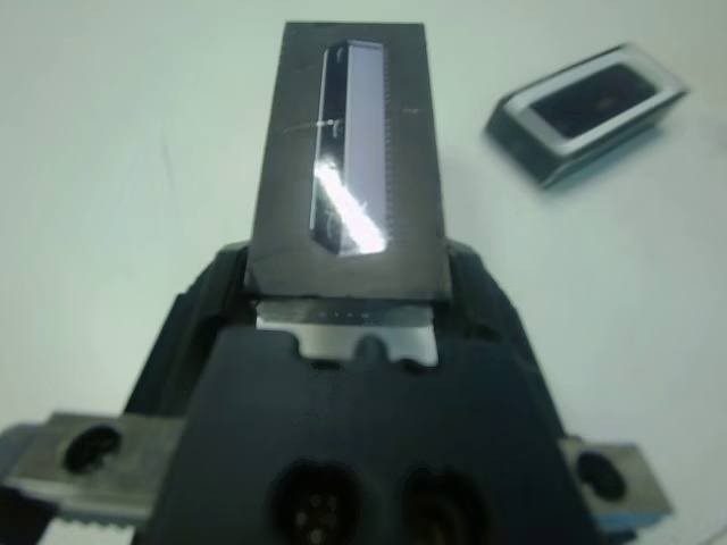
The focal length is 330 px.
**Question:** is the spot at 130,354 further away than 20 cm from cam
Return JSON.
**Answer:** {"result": false}

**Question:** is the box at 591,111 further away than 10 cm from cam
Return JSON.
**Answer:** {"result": true}

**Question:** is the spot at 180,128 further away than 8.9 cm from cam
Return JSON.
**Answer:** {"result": true}

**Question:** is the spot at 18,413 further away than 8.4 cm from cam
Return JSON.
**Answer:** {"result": true}

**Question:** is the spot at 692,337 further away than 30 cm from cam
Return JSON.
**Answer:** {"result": false}

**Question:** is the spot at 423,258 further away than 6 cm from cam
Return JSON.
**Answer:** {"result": true}

